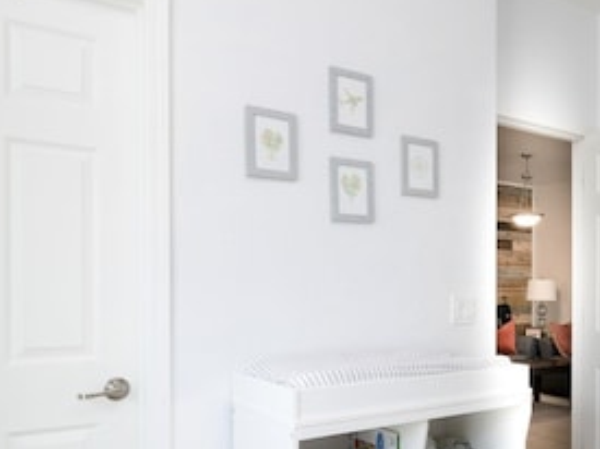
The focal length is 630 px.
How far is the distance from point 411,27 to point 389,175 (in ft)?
1.85

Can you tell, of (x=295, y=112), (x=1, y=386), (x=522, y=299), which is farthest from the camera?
(x=522, y=299)

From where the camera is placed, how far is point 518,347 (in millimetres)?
6355

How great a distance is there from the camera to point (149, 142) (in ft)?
6.49

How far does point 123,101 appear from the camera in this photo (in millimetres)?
2022

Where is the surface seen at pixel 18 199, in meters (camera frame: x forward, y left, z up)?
(1.89, 0.71, 0.05)

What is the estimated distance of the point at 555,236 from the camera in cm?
744

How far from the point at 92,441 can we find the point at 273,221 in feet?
2.70

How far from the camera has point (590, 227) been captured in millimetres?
2948

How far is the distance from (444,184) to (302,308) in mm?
750

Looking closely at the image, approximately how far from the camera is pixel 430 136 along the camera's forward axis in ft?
7.77

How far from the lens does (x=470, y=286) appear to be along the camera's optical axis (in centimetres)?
239

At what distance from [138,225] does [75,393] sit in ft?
1.63

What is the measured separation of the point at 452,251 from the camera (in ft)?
7.75

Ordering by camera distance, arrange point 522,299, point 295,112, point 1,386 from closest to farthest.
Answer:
point 1,386
point 295,112
point 522,299

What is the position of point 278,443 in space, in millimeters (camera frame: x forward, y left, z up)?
(1627, 52, -572)

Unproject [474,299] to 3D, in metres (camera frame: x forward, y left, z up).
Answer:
(2.39, -0.69, -0.29)

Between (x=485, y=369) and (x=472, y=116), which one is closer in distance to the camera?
(x=485, y=369)

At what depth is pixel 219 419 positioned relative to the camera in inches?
75.9

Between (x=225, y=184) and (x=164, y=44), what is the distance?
410 millimetres

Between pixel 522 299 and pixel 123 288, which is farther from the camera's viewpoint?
pixel 522 299

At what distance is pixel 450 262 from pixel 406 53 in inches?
30.8

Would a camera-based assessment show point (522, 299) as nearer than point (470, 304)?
No
